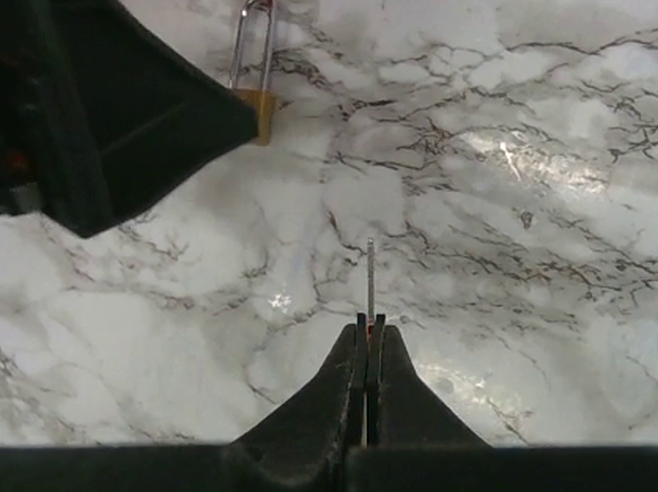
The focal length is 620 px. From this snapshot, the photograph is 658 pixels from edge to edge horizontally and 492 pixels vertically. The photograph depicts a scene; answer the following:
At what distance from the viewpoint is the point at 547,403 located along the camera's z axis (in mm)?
243

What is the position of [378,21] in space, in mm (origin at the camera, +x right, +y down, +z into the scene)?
(23, -103, 283)

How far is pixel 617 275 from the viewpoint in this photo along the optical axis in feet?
0.753

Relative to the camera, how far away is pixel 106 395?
371 mm

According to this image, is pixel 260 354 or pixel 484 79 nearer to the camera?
pixel 484 79

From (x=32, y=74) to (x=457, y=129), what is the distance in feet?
0.535

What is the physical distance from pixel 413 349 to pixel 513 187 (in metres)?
0.084

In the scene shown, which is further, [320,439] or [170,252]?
[170,252]

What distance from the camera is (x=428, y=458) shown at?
3.3 centimetres

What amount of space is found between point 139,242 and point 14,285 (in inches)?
4.37

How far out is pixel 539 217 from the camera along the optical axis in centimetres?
24.5

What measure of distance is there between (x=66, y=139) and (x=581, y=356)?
0.641 feet

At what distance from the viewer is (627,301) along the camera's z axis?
0.228 m

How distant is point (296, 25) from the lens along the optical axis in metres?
0.306

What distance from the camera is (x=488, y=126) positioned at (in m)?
0.257

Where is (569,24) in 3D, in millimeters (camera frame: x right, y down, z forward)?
(96, -89, 240)

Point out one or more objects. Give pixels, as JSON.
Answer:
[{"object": "key", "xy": [372, 282]}]

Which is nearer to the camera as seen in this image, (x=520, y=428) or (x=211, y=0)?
(x=520, y=428)
